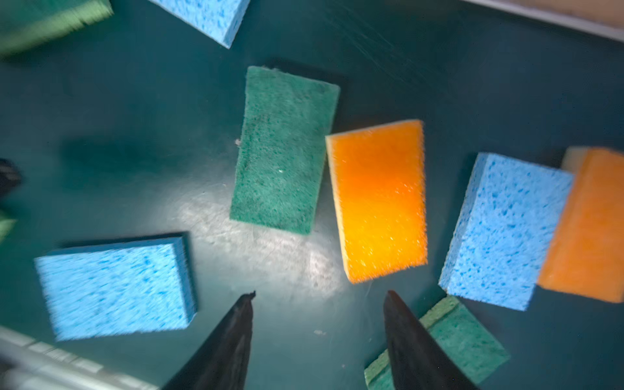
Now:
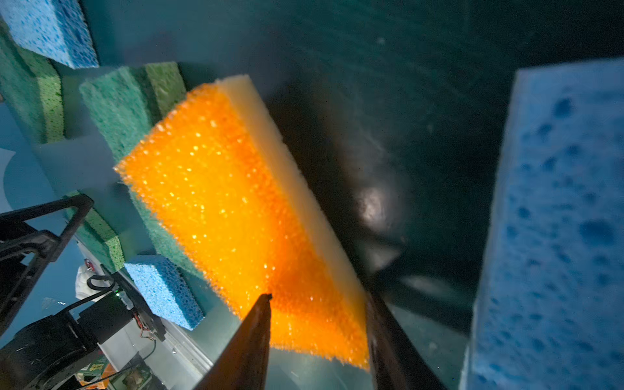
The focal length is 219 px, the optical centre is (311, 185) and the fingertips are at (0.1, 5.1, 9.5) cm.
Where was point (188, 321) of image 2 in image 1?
[186, 314]
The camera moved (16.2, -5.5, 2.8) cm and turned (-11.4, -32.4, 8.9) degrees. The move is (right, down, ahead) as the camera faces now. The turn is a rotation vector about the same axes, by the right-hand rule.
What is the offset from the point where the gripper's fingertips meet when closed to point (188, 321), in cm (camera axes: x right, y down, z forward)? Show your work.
Same point in image 1: (186, 314)
Lens distortion: small
Without the rotation = (186, 314) rotated by (11.4, 32.4, -8.9) degrees = (339, 256)
Shift in x = 339 − 188 = 151 px
Pixels from centre = 339 − 311 = 28 px
Depth = (focal length × move right − pixels from centre × move ahead) / shift = (219 × 16.2 − 28 × 2.8) / 151 = (3547.8 − 78.4) / 151 = 3469.4 / 151 = 23.0 cm
Right of the camera ≈ -13.0 cm
Down from the camera ≈ 13.3 cm
Offset = (right, down, depth) − fingertips = (-13.0, 13.3, 23.0) − (0.1, 5.1, 9.5) = (-13.1, 8.2, 13.5) cm
Between the fingers? no
